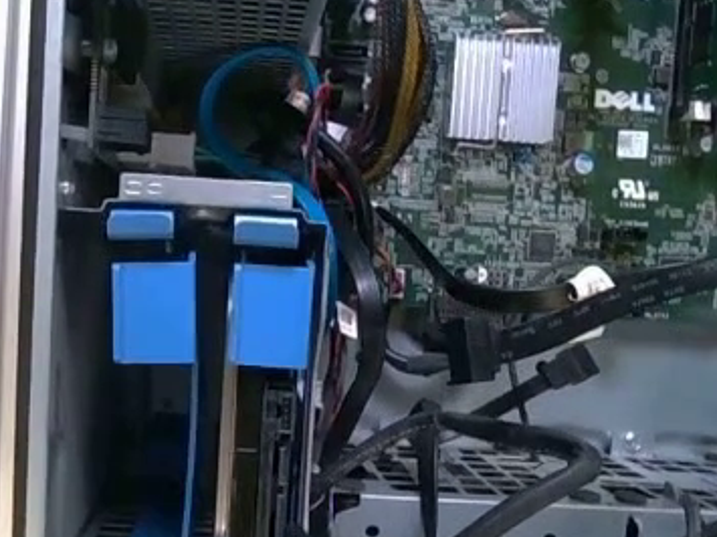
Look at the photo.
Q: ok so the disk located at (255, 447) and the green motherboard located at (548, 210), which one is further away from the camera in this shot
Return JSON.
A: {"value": "green motherboard"}
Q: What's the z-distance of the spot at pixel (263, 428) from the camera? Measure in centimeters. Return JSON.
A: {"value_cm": 21.0}
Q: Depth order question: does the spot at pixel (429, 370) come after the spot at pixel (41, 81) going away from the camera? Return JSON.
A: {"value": true}
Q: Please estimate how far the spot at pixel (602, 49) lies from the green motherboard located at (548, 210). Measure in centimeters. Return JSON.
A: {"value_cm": 7.1}
